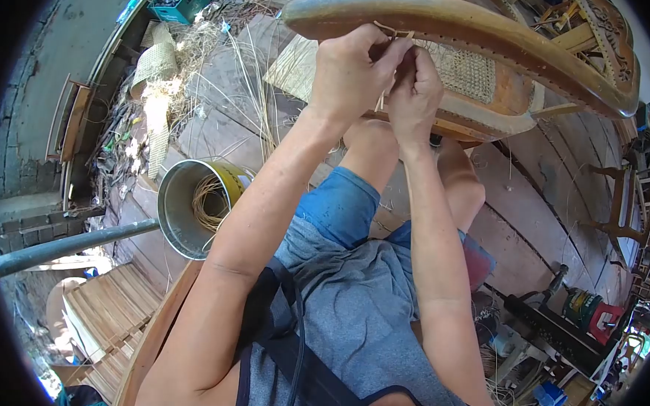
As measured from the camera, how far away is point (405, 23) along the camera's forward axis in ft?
0.54

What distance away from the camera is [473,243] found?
83.4 cm

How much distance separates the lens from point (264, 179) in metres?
0.24

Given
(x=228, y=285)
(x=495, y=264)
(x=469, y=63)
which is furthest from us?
(x=495, y=264)

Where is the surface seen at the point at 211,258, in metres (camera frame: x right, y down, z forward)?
(-0.138, 0.067, 0.246)

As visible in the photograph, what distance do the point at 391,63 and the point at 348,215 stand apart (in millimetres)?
276

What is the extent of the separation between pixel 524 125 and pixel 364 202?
0.39 metres

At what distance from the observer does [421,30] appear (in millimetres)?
169

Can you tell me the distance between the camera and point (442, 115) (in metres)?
0.35

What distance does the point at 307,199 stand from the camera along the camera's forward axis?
0.46 meters

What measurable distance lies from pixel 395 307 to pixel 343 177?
262 millimetres

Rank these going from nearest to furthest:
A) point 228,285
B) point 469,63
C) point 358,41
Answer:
point 358,41
point 228,285
point 469,63

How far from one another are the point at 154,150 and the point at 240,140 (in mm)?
787

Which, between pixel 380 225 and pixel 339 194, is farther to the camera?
pixel 380 225

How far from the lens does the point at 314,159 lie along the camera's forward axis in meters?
0.23

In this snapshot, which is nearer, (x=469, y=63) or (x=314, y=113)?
(x=314, y=113)

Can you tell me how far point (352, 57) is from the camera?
0.561ft

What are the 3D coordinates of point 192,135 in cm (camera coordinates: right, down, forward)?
(-61.6, -30.5, 88.4)

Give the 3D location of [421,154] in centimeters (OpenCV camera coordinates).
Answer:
(11.4, -5.8, 25.0)

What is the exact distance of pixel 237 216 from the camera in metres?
0.25

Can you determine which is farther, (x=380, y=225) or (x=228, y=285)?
(x=380, y=225)

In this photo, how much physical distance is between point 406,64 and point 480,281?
106.4 cm

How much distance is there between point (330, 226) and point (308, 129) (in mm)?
226
